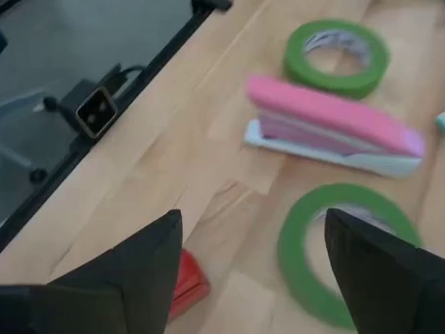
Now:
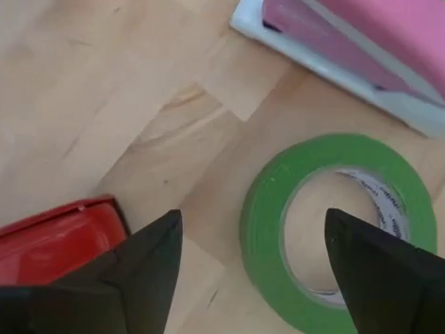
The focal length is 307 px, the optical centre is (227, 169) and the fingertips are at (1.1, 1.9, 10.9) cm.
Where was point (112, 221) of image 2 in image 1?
[194, 276]
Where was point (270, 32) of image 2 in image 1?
[268, 140]
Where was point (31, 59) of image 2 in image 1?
[134, 185]
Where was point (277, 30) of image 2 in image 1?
[273, 138]
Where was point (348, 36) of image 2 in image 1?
[310, 130]
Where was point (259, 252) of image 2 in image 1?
[293, 268]
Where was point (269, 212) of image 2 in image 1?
[293, 240]
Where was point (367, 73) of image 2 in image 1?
[333, 148]
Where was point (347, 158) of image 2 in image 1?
[338, 198]
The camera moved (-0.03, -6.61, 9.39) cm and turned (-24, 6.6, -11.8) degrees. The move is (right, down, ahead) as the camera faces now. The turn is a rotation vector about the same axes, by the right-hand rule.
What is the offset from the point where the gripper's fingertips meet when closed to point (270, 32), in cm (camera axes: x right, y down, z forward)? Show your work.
In image 1: (268, 140)
Lens distortion: small
Without the rotation = (268, 140) rotated by (24, -6.6, 11.8) degrees = (255, 5)
Shift in y = 5 - 32 = -27 px
Pixels from centre = 5 - 169 = -164 px
Depth = (focal length * move down - pixels from centre * move ahead) / shift = (307 * (-6.61) - (-164) * 9.39) / (-27) = (-2029.27 - (-1539.96)) / (-27) = -489.31 / (-27) = 18.1 cm
Right of the camera = (x - centre x) * depth / focal length = (270 - 227) * 18.1 / 307 = 2.5 cm
Down from the camera = (y - centre y) * depth / focal length = (32 - 169) * 18.1 / 307 = -8.1 cm
Offset = (right, down, depth) - fingertips = (2.5, -8.1, 18.1) - (1.1, 1.9, 10.9) = (1.4, -10.0, 7.2) cm
Would the fingertips close on that exact spot? no
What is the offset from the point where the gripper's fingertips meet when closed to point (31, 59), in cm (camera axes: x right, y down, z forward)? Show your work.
In image 1: (134, 185)
Lens distortion: small
Without the rotation = (134, 185) rotated by (24, -6.6, 11.8) degrees = (96, 22)
Shift in x = 96 - 31 = 65 px
Pixels from centre = 96 - 227 = -131 px
Depth = (focal length * move right - pixels from centre * move ahead) / shift = (307 * (-0.03) - (-131) * 9.39) / 65 = (-9.21 - (-1230.09)) / 65 = 1220.88 / 65 = 18.8 cm
Right of the camera ≈ -12.2 cm
Down from the camera ≈ -6.8 cm
Offset = (right, down, depth) - fingertips = (-12.2, -6.8, 18.8) - (1.1, 1.9, 10.9) = (-13.3, -8.7, 7.9) cm
Would the fingertips close on that exact spot? no
